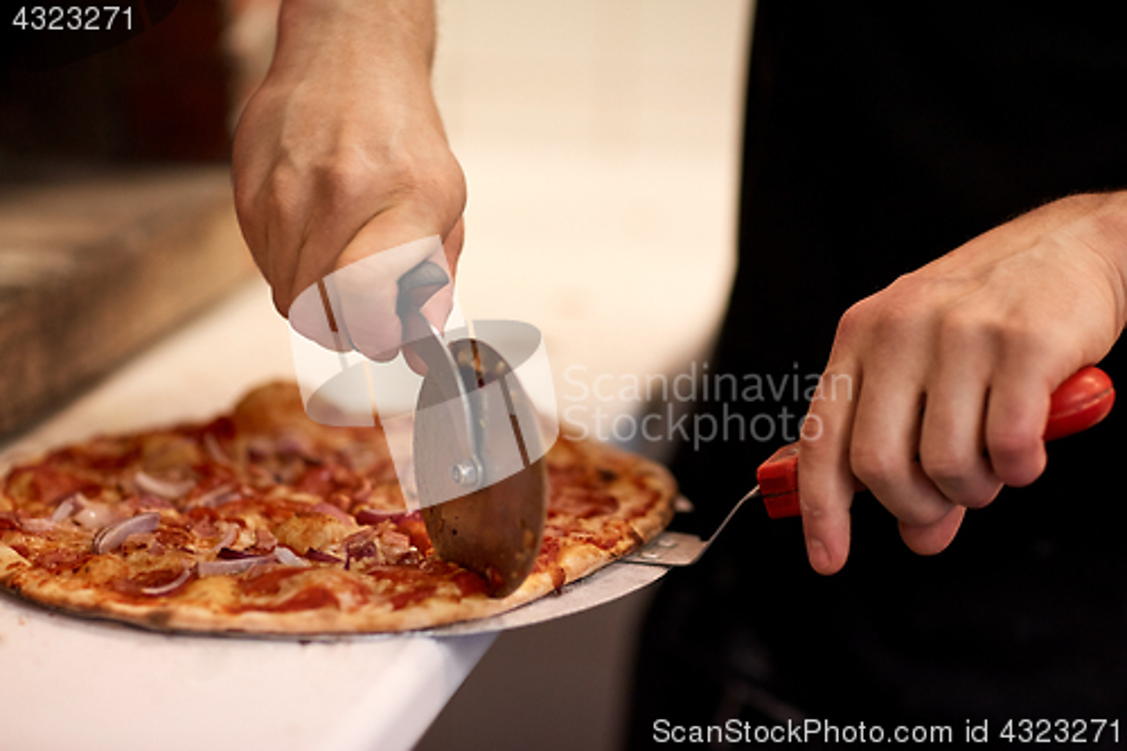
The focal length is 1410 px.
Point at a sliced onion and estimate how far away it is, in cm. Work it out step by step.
Location: (233, 564)
Edge pixels: (199, 571), (273, 558)
Size in the image = sqrt((273 - 199)^2 + (571 - 558)^2) = 75 px
Physical size: about 3.4 cm
Depth = focal length * physical size / size in the image = 1410 * 3.4 / 75 = 63.9 cm
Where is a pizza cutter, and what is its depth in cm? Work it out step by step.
Location: (474, 449)
Edge pixels: (424, 262), (510, 592)
Size in the image = sqrt((510 - 424)^2 + (592 - 262)^2) = 341 px
Physical size: about 14.4 cm
Depth = focal length * physical size / size in the image = 1410 * 14.4 / 341 = 59.5 cm
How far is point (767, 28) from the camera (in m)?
0.855
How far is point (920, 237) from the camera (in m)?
0.778
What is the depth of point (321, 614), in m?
0.595
